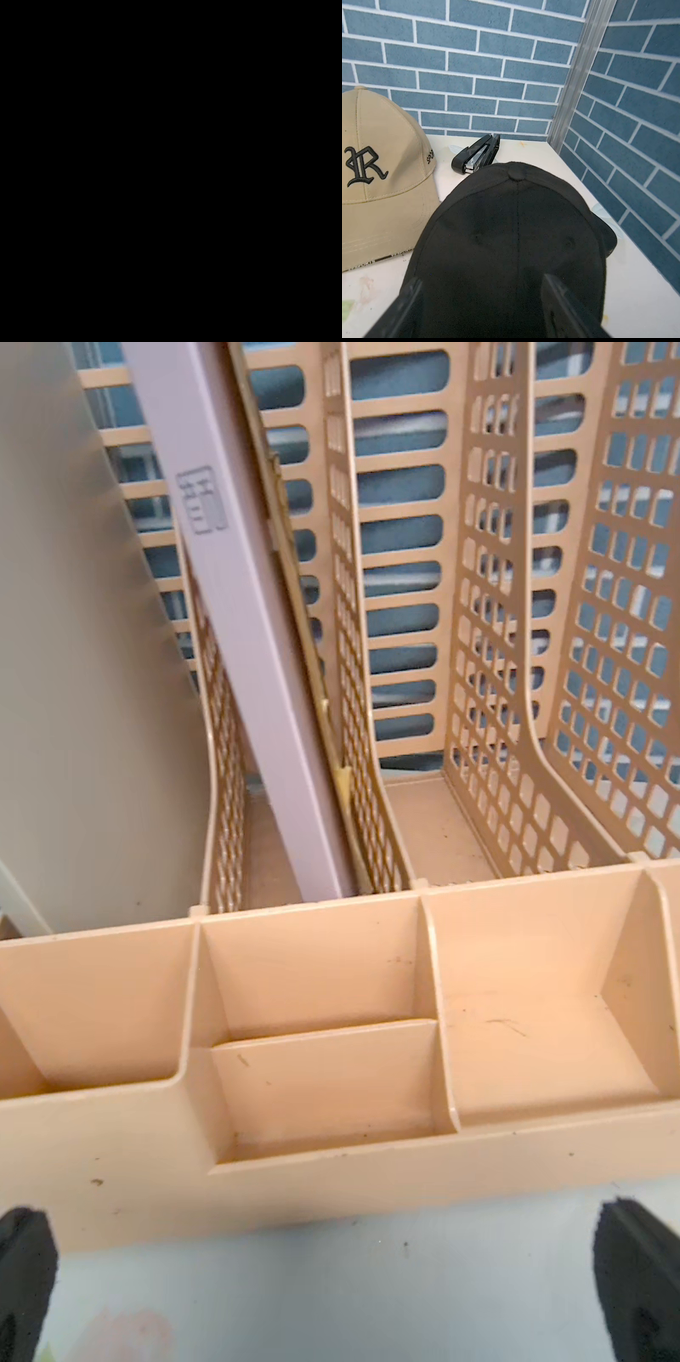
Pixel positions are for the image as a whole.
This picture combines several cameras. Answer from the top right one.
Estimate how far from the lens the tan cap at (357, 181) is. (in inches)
8.0

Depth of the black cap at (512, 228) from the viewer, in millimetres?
127

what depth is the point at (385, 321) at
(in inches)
2.3

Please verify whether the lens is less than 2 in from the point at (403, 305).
No.

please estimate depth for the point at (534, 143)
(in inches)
20.7

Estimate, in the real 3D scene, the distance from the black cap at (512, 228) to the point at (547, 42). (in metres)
0.420

